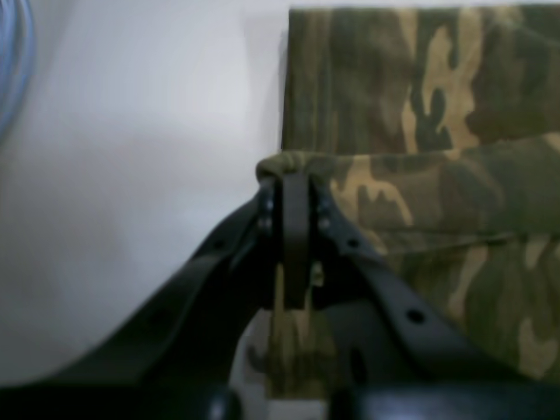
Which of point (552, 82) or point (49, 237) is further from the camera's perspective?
point (49, 237)

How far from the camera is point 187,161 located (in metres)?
0.194

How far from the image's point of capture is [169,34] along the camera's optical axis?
195mm

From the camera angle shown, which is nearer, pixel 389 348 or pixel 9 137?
pixel 389 348

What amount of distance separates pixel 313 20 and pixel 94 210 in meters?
0.176

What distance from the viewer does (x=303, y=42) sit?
0.154 meters

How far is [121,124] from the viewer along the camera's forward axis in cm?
20.4

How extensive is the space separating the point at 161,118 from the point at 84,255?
105 millimetres

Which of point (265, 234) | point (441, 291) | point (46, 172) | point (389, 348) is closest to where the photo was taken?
point (389, 348)

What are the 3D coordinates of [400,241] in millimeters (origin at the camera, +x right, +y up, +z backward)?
(55, -14, -143)

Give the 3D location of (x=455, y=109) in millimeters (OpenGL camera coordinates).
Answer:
(86, 49, -152)

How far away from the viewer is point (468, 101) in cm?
15.1

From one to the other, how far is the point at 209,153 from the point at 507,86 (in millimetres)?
159

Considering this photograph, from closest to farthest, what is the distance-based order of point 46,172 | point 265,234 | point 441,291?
1. point 265,234
2. point 441,291
3. point 46,172

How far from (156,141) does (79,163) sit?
0.192 feet

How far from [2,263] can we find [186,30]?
0.208 m

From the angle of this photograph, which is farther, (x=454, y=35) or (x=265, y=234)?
(x=454, y=35)

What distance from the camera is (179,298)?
67 millimetres

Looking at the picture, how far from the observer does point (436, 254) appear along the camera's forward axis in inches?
5.68

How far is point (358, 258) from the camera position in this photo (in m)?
0.079

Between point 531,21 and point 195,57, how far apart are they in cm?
18.2

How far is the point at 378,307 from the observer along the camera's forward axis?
0.065m

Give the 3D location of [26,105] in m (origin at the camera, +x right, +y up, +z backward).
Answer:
(-0.173, 0.072, -0.221)
